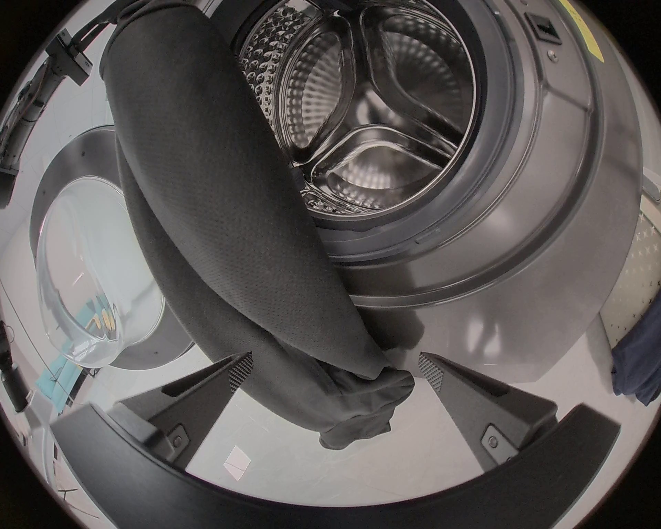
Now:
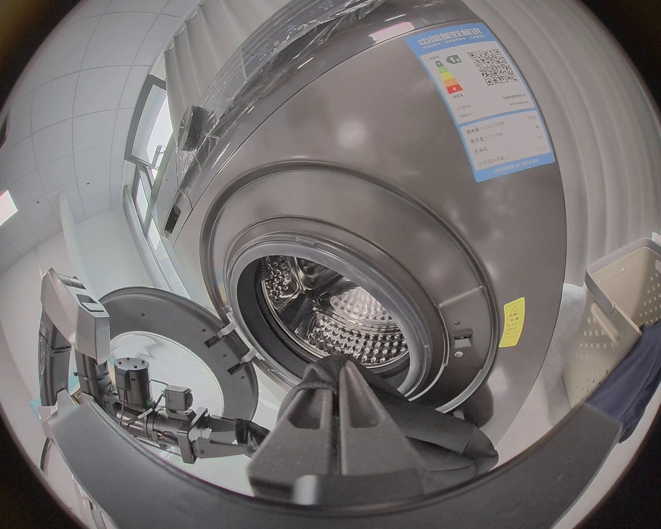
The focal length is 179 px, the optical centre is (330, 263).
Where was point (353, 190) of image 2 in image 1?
out of view
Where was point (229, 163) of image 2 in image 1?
out of view
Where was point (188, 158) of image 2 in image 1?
out of view
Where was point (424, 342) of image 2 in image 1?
moved
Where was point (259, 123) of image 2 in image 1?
out of view
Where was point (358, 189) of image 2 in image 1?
out of view
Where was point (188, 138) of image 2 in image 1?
out of view
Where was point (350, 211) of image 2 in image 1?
out of view
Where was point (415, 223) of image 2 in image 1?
out of view
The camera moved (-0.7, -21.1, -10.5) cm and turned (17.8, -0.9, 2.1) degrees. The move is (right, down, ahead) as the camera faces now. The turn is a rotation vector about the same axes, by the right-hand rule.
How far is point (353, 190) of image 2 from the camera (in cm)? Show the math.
Match in image 1: out of view, so can't triangulate
Depth ≈ 12.8 cm
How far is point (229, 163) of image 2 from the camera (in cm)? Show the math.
Match in image 1: out of view, so can't triangulate
Depth ≈ 15.6 cm
